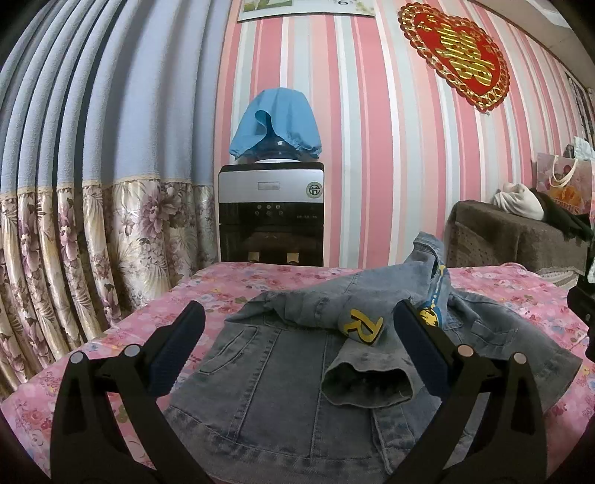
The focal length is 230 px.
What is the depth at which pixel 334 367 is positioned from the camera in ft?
0.574

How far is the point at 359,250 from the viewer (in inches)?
41.65

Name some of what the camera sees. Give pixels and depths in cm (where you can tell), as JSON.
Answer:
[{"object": "water dispenser", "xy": [271, 216]}, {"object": "grey-blue denim jacket", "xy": [275, 372], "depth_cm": 21.9}, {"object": "pink flowered tabletop", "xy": [260, 275], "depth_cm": 56.1}]

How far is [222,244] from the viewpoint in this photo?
2.525 feet

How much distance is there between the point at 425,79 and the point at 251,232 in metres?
1.151

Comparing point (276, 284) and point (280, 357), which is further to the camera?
point (276, 284)

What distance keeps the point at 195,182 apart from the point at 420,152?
41.25 inches

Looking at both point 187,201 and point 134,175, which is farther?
point 187,201

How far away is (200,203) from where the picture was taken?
0.961 m

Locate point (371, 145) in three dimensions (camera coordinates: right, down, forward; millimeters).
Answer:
(341, -430, 956)

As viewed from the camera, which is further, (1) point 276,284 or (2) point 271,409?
(1) point 276,284

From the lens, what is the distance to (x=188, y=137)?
0.714 meters

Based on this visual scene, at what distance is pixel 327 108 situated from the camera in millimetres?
944

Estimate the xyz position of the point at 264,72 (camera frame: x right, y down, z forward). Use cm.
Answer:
(-16.3, -84.0, 93.3)

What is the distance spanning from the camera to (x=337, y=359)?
0.612 feet

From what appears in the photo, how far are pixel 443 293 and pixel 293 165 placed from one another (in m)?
0.556

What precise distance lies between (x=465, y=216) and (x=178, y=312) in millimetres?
1105

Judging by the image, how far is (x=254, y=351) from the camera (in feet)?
0.833
